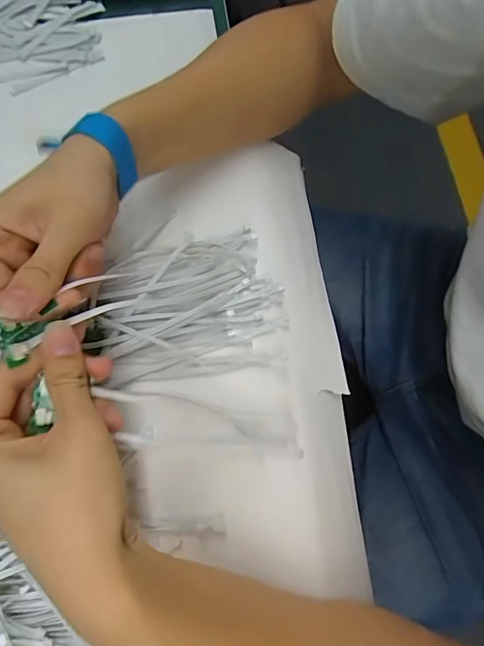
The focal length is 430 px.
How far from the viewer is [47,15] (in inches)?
15.51

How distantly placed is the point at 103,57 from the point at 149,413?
1.104 feet

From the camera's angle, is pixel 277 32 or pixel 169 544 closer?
pixel 169 544

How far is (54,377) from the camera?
8.33 inches

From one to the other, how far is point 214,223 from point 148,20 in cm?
23.0

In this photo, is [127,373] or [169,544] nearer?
[169,544]

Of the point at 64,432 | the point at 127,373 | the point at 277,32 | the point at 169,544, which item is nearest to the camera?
the point at 64,432

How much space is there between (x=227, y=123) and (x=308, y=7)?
0.114 meters

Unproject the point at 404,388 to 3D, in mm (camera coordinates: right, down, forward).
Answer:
(174, 71, 493)

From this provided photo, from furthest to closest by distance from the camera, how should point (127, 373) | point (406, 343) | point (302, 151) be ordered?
point (302, 151) → point (406, 343) → point (127, 373)

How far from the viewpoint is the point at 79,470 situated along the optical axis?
0.616ft

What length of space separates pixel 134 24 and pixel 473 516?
56.5cm

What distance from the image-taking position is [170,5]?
422mm

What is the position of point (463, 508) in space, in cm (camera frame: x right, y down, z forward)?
(20.6, 17.6, 43.4)

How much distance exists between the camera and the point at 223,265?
330 mm

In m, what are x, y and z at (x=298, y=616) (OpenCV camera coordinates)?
(0.028, 0.149, 0.224)

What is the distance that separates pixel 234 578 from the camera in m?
0.228

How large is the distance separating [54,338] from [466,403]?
32.1 centimetres

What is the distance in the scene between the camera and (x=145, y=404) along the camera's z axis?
0.297 m

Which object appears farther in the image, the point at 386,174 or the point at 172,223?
the point at 386,174

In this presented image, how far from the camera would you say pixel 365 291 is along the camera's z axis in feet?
1.693

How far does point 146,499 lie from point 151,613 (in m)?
0.103

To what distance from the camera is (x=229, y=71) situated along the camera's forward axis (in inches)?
12.45
